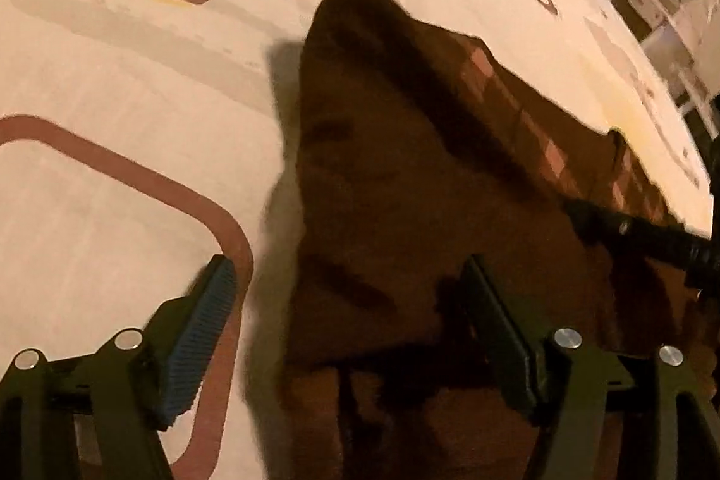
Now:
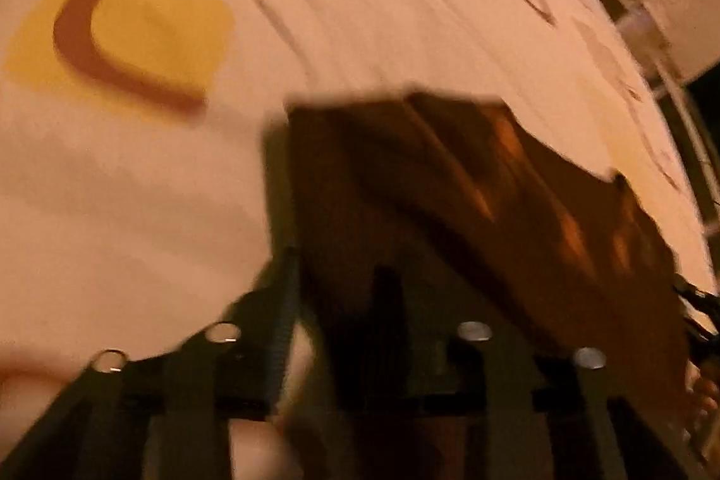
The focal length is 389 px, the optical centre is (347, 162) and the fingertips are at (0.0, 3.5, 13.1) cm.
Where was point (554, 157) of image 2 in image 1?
[536, 94]
